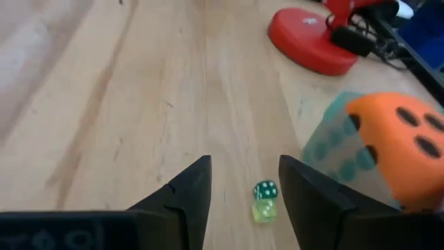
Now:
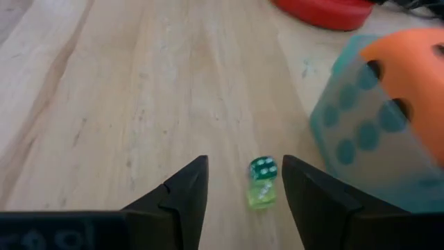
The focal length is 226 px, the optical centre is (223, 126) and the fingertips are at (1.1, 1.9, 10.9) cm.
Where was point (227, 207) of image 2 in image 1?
[236, 221]
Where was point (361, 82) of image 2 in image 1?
[344, 128]
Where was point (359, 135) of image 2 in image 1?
[342, 169]
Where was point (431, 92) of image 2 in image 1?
[393, 144]
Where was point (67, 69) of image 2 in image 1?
[107, 94]
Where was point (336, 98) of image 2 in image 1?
[326, 138]
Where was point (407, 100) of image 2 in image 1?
[377, 148]
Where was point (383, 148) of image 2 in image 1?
[360, 181]
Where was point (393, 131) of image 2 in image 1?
[366, 169]
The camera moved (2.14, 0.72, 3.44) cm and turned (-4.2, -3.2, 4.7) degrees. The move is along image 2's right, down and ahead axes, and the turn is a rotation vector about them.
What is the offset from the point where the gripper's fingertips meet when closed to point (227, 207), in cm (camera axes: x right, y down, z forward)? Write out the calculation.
Match in image 1: (236, 221)
Lens distortion: small
With the camera's turn undone = (236, 221) rotated by (4.2, 3.2, -4.7) degrees = (255, 201)
Parallax in x = 255 − 227 = 28 px
Pixels from centre = 255 − 223 = 32 px
Depth = (focal length × move right − pixels from centre × move ahead) ÷ parallax = (226 × 2.14 − 32 × 3.44) ÷ 28 = (483.64 − 110.08) ÷ 28 = 373.56 ÷ 28 = 13.3 cm
Right of the camera = (x − centre x) × depth ÷ focal length = (227 − 223) × 13.3 ÷ 226 = 0.2 cm
Down from the camera = (y − centre y) × depth ÷ focal length = (207 − 126) × 13.3 ÷ 226 = 4.8 cm
From the fingertips = (right, down, depth) − fingertips = (0.2, 4.8, 13.3) − (1.1, 1.9, 10.9) = (-0.9, 2.9, 2.4) cm
Between the fingers? no
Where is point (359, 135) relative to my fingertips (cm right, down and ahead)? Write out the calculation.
Match in image 1: (342, 169)
Lens distortion: small
With the camera's turn undone = (342, 169) rotated by (4.2, 3.2, -4.7) degrees = (360, 143)
Parallax in y = 143 − 135 = 8 px, too small to triangulate
Estimated depth ≈ 12.6 cm
Right of the camera = (x − centre x) × depth ÷ focal length = (359 − 223) × 12.6 ÷ 226 = 7.6 cm
Down from the camera = (y − centre y) × depth ÷ focal length = (135 − 126) × 12.6 ÷ 226 = 0.5 cm
From the fingertips = (right, down, depth) − fingertips = (7.6, 0.5, 12.6) − (1.1, 1.9, 10.9) = (6.5, -1.4, 1.7) cm
Between the fingers? no
